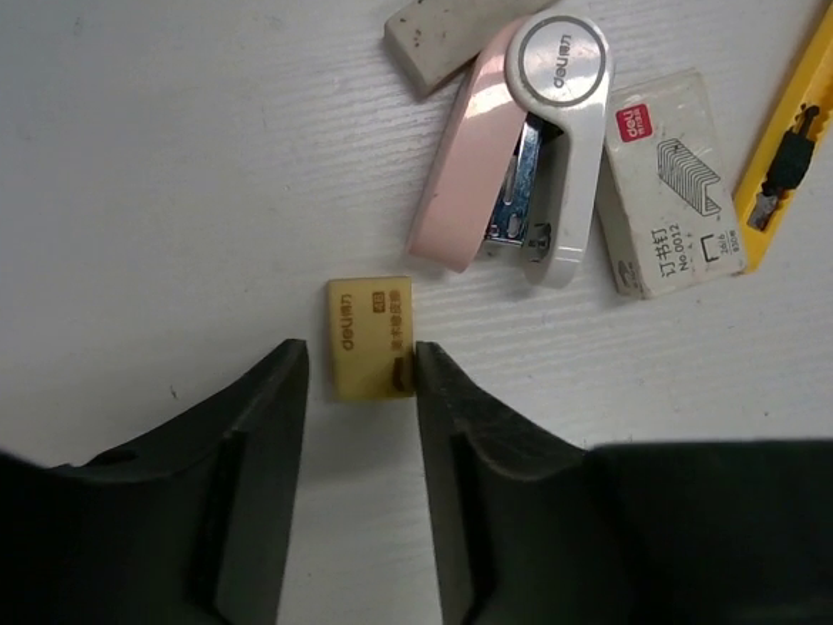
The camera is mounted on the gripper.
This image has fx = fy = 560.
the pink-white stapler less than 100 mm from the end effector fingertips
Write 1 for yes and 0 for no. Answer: 1
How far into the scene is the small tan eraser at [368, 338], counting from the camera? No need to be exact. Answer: 150 mm
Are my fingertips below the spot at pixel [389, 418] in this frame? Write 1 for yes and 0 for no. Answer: 0
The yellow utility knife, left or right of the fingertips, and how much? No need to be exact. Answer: Right 122 mm
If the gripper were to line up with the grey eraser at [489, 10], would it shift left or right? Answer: Right
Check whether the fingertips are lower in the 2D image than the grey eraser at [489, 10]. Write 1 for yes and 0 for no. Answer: 1
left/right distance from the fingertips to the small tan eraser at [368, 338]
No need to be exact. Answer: Right 2 mm
